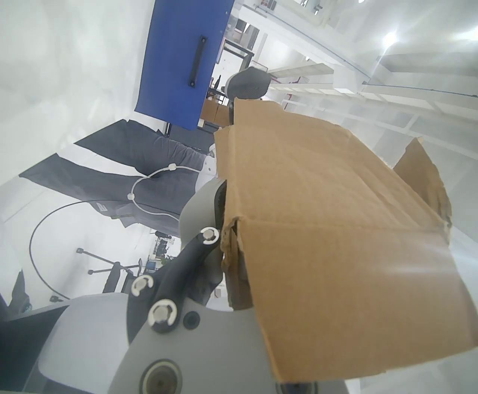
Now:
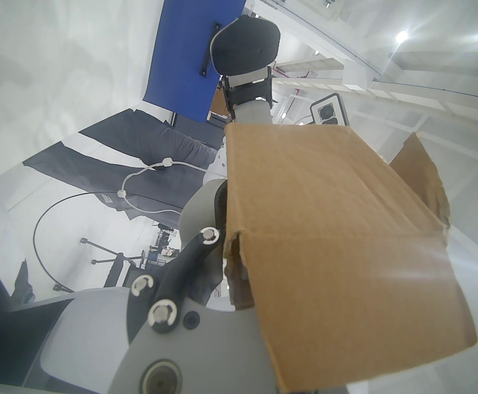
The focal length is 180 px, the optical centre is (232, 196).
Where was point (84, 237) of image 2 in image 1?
[80, 247]
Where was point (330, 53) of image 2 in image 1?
[320, 59]
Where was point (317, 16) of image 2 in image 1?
[306, 23]
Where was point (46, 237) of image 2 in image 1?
[42, 248]
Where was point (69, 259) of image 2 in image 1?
[65, 269]
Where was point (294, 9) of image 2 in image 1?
[283, 16]
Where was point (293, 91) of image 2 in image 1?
[285, 97]
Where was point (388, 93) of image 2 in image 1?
[378, 95]
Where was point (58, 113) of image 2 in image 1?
[53, 126]
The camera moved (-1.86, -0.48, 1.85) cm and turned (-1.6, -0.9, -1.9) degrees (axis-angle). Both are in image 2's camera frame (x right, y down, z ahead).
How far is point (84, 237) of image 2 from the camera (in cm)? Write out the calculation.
In image 1: (80, 247)
Lens distortion: too large to triangulate
Depth by eye ≈ 179.8 cm
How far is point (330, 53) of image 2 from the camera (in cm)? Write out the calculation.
In image 1: (320, 59)
Lens distortion: too large to triangulate
Depth by eye ≈ 461.2 cm
